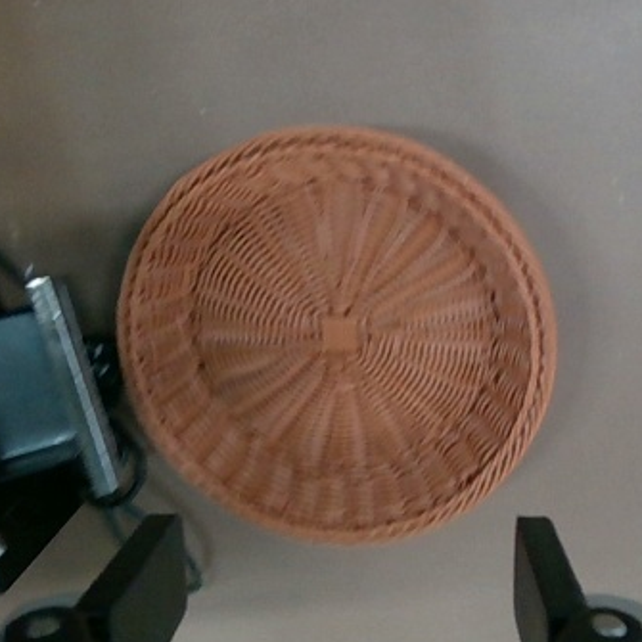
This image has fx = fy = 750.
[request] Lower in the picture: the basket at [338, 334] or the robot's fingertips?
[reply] The robot's fingertips
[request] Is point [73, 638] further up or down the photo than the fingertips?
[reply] Down
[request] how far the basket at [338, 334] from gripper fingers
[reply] Around 36.6 cm
